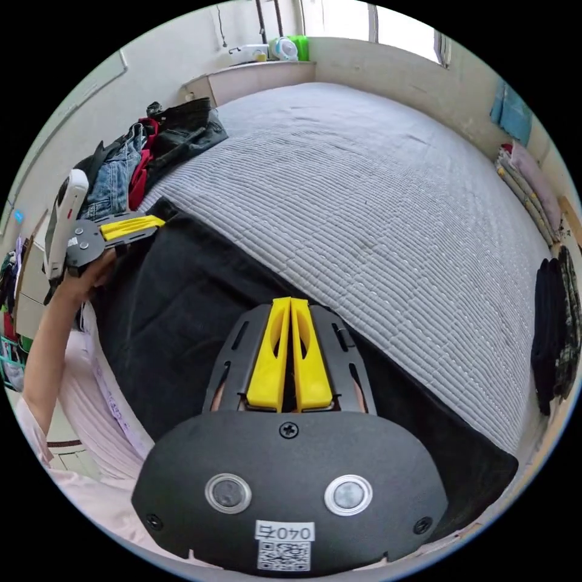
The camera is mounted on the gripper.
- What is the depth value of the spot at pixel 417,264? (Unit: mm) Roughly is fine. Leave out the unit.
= 201
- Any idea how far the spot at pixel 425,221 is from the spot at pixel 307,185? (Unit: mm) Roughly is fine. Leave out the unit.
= 220
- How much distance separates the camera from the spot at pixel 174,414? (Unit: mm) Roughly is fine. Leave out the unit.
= 146
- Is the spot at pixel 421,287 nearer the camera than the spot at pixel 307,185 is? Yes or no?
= Yes.
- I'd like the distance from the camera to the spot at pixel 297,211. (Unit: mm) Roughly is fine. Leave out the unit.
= 233
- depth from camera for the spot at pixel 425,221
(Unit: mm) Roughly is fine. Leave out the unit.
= 228
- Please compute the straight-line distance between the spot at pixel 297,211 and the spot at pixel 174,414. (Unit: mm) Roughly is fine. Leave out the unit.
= 321
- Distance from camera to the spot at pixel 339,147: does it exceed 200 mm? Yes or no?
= Yes.
